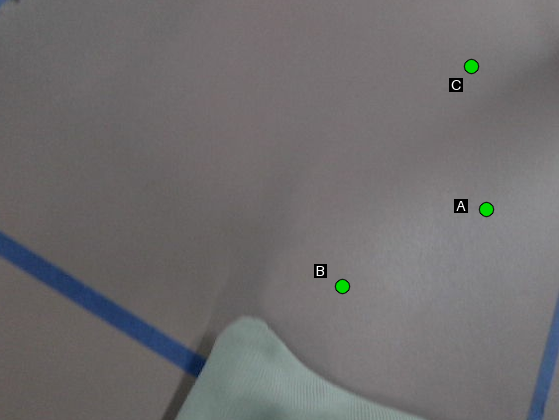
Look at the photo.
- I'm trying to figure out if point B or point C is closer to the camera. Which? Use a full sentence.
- In the comparison between point B and point C, the closer to the camera is point B.
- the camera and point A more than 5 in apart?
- yes
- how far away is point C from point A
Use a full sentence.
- The Euclidean distance from point A to point C measures 4.5 in.
